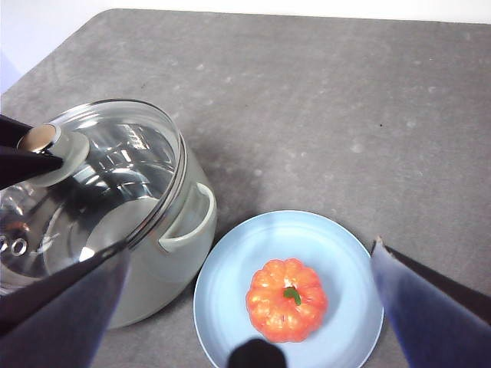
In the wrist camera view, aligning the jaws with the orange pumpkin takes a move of 33 mm right and 149 mm down.
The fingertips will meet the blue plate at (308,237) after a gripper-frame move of 69 mm right, 140 mm down and 250 mm forward.
